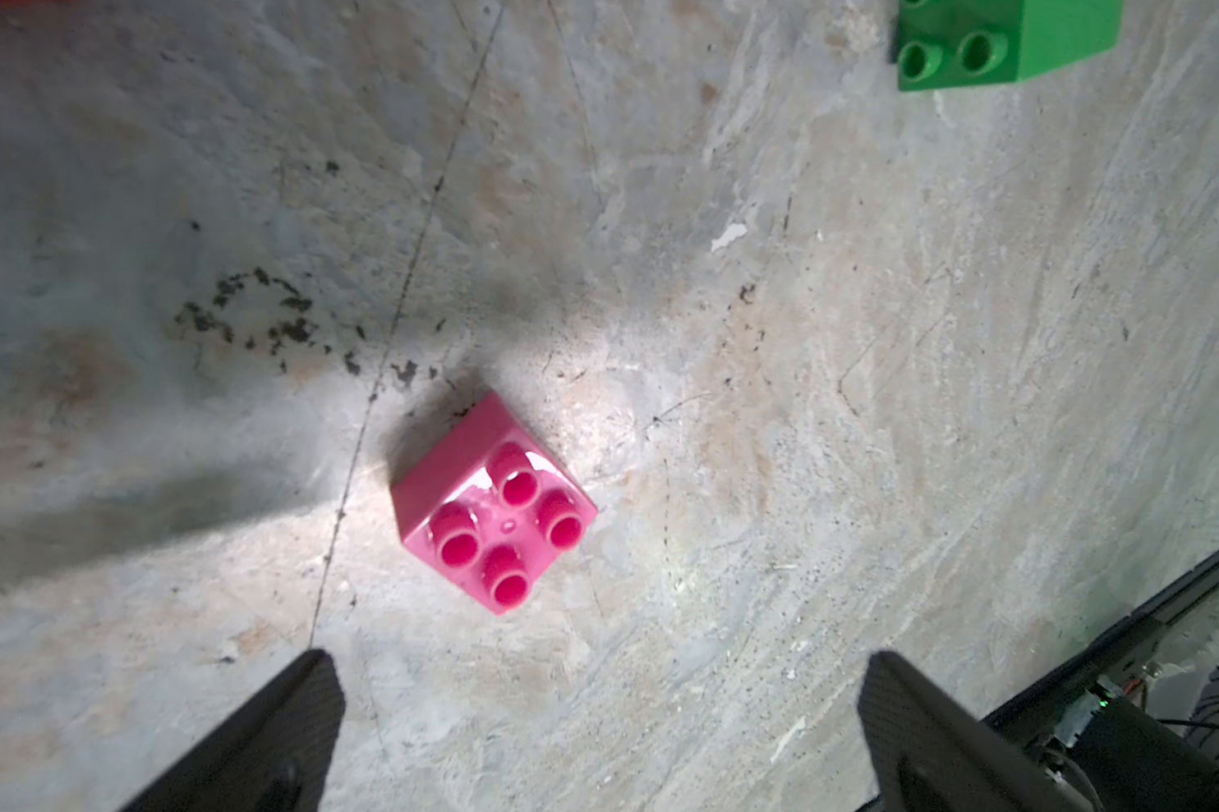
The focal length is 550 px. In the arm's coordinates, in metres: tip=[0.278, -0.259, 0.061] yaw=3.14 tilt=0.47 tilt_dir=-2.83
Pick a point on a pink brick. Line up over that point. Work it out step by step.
Pink brick: at (491, 506)
Where the gripper would land: (537, 553)
Gap right in the picture ≈ -0.009 m
Gap up in the picture ≈ 0.012 m
Picture right, in the arm's axes = (cos(yaw), sin(yaw)) = (cos(3.14), sin(3.14)) = (-1.000, 0.002)
Picture up, in the arm's axes = (-sin(yaw), cos(yaw)) = (-0.002, -1.000)
Move = gap right * picture right + gap up * picture up = -0.009 * (-1.000, 0.002) + 0.012 * (-0.002, -1.000) = (0.009, -0.012) m
Goal = tip + move = (0.278, -0.259) + (0.009, -0.012) = (0.287, -0.271) m
Length of the move = sqrt(0.009^2 + (-0.012)^2) = 0.015 m
Lined up already (within 0.02 m)? 0.015 < 0.02, so yes
